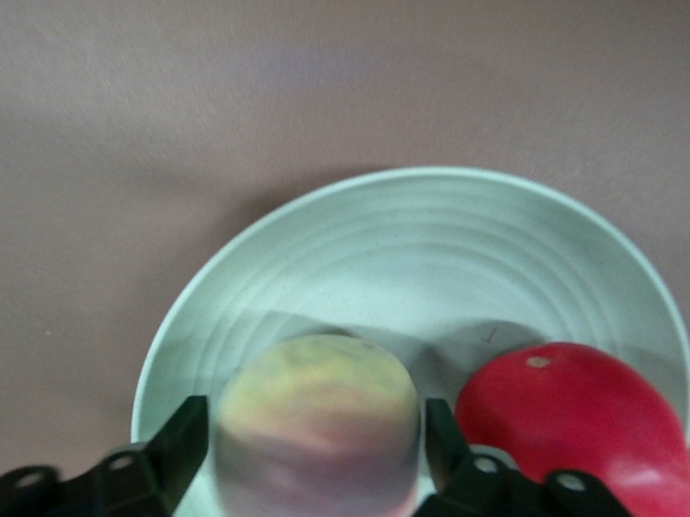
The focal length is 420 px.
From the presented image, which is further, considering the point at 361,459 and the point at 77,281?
the point at 77,281

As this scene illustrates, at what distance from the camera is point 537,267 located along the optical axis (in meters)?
0.176

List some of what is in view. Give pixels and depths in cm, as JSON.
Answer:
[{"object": "mint plate", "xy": [431, 242], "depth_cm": 17.3}, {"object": "pomegranate", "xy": [577, 416], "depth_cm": 12.9}]

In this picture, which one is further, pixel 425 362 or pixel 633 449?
pixel 425 362

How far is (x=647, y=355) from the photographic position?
0.584 feet

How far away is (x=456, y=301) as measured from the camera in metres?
0.180

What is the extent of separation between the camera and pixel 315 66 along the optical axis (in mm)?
159

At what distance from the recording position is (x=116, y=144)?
16.0cm

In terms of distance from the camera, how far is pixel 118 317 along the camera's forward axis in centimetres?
17.5

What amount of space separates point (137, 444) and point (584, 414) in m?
0.135

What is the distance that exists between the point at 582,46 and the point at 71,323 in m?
0.237

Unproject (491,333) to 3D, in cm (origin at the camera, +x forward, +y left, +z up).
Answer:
(18.4, -6.3, -3.2)

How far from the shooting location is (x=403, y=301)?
178 mm

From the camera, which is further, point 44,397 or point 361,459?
point 44,397

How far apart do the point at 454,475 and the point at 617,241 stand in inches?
4.59

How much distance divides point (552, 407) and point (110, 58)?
0.199 metres

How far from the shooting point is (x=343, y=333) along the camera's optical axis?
179 mm

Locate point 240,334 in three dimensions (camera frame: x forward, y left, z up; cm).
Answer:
(17.2, 4.4, -3.1)
